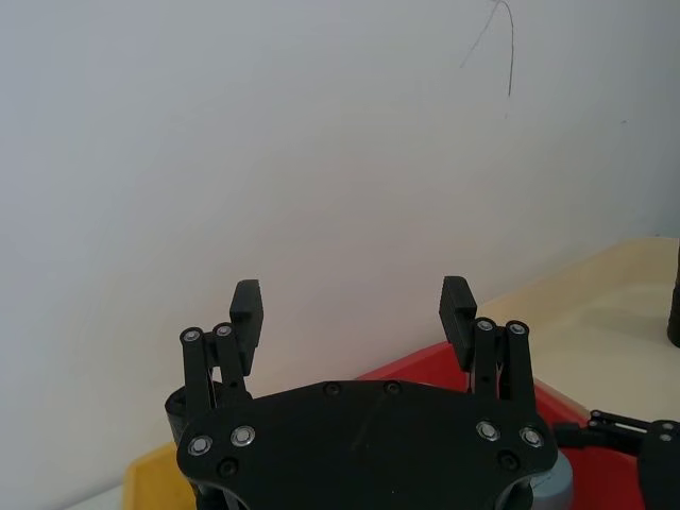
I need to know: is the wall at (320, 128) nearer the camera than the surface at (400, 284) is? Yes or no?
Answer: yes
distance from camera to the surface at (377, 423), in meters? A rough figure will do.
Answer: 0.11m
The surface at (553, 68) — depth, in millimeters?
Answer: 543mm
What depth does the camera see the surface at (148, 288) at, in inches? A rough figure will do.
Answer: 16in
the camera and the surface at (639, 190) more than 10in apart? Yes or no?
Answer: yes
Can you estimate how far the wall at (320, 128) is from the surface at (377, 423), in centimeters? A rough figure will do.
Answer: 37cm
